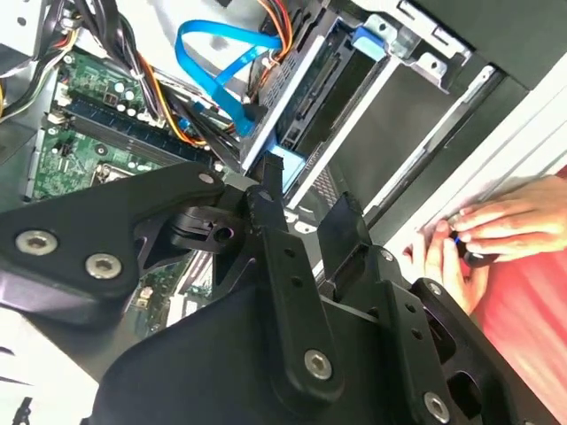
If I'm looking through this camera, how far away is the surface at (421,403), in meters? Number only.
0.067
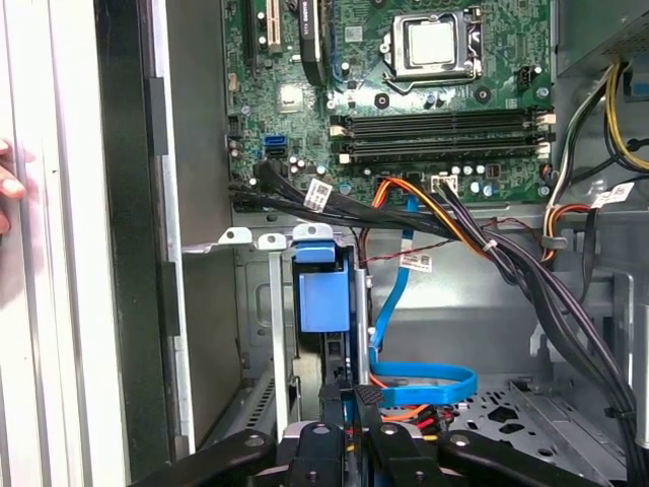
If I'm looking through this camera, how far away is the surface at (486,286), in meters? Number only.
0.329
